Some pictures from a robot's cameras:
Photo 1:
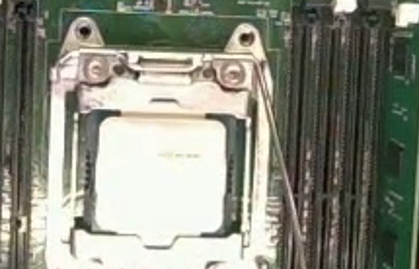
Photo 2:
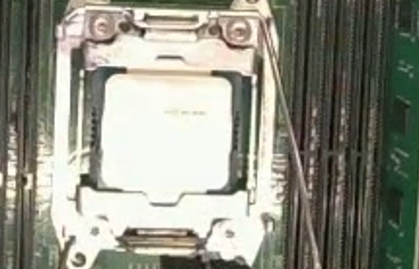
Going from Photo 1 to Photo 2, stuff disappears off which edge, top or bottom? top
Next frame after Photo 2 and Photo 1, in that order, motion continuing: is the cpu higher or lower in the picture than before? lower
